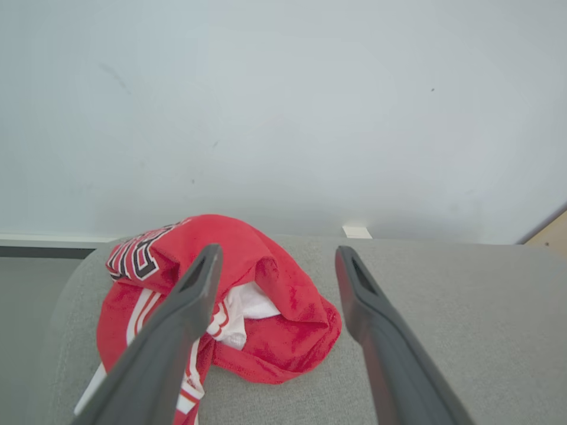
### Which is at a greater distance from the camera, the point at (x=250, y=141) or the point at (x=96, y=52)? Format: JSON
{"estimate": "point at (x=250, y=141)"}

### How far does the camera sit from the point at (x=44, y=81), in centimeters? Format: JSON
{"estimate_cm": 37.2}

### Distance of the point at (x=67, y=98) from camera < 20 centimeters? Format: JSON
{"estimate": false}

### At what distance from the camera does the point at (x=135, y=134) appear, in centimeters? Format: JSON
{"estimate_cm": 43.4}

### quick q: the point at (x=32, y=128) under 20 centimeters from the cam? Format: JSON
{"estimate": false}

### How far off is the point at (x=292, y=97) from the point at (x=250, y=141), in centimeters? Format: JSON
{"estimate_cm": 9.4}

